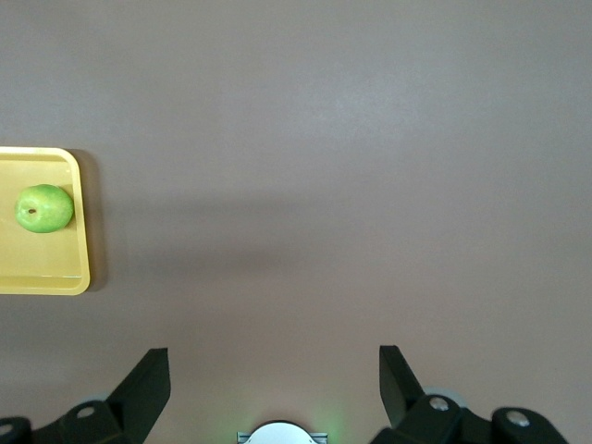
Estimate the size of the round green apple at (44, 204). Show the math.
Real size: about 8.0 cm
Edges: (44, 184), (44, 232)
Size in pixels = 232 - 184 = 48 px
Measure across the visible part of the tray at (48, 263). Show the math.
Real size: about 26.3 cm
Edges: (44, 148), (44, 294)
Size in pixels = 294 - 148 = 146 px
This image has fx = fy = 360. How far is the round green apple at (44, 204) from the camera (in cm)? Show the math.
Distance from the camera = focal length * real size / size in pixels = 360 * 8.0 / 48 = 60.0 cm
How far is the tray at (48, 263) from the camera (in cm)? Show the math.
Distance from the camera = focal length * real size / size in pixels = 360 * 26.3 / 146 = 64.8 cm
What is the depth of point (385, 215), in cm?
63.5
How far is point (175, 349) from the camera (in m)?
0.70
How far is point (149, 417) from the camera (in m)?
0.13
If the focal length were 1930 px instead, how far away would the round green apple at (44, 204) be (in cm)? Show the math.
Distance from the camera = focal length * real size / size in pixels = 1930 * 8.0 / 48 = 321.7 cm
